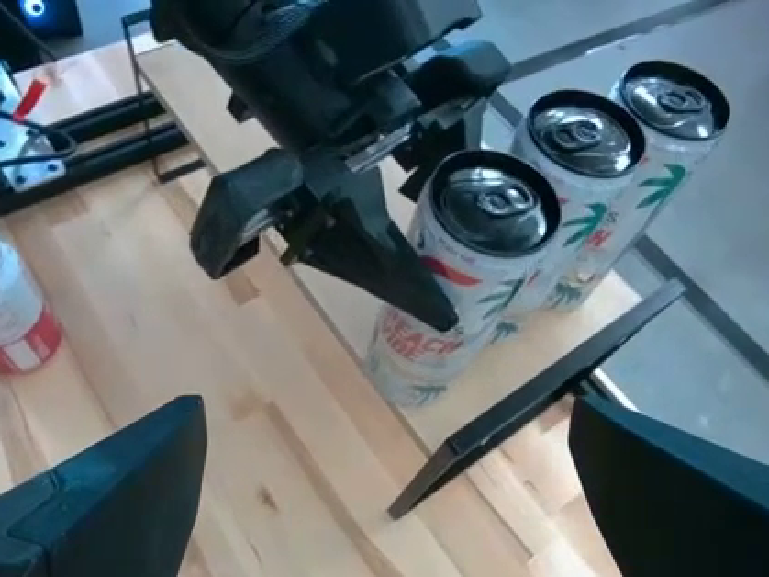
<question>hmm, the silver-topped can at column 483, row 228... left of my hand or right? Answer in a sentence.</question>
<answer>Relative to my fingers, the silver-topped can at column 483, row 228 is on my right.</answer>
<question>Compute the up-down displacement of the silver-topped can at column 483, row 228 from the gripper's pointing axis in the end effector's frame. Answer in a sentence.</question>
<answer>Relative to where the jaws point in the wrist view, the silver-topped can at column 483, row 228 is 9 mm up.</answer>
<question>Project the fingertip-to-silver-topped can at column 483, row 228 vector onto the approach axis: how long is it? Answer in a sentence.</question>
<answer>Looking down the gripper's axis, the fingertips are behind the silver-topped can at column 483, row 228 by 142 mm.</answer>
